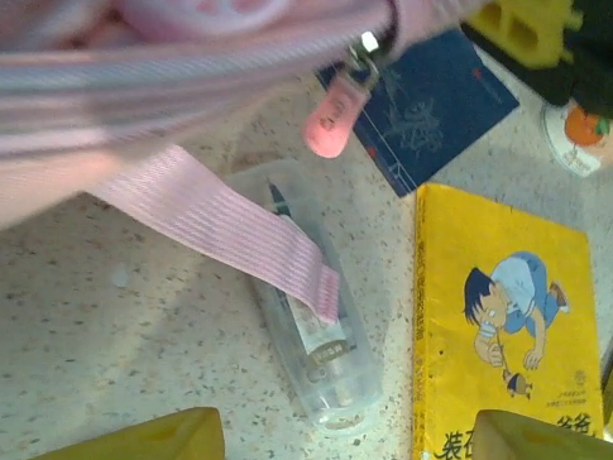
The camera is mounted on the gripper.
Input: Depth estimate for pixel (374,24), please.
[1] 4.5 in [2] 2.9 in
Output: [1] 4.5 in
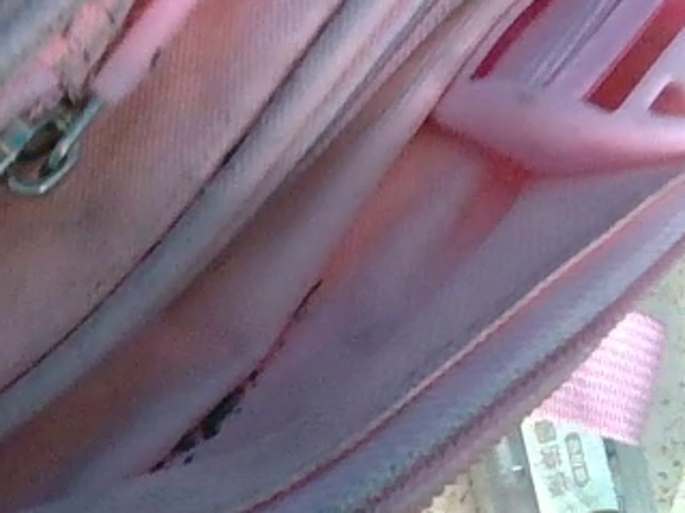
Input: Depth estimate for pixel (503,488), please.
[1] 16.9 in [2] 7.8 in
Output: [2] 7.8 in
